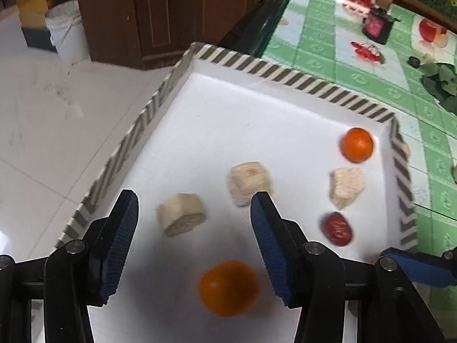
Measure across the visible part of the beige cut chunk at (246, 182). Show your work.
True size ≈ 3.0 cm
Edges: (229, 190), (269, 173)
Size in pixels = √((269 - 229)² + (190 - 173)²) = 43 px
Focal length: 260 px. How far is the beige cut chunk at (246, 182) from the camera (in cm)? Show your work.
Depth = focal length × true size / size in pixels = 260 × 3.0 / 43 = 18.1 cm
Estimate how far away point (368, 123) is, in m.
0.228
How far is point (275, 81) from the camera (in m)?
0.244
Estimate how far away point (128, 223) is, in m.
0.102
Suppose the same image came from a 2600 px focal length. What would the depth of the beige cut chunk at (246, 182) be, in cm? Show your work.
Depth = focal length × true size / size in pixels = 2600 × 3.0 / 43 = 181.4 cm
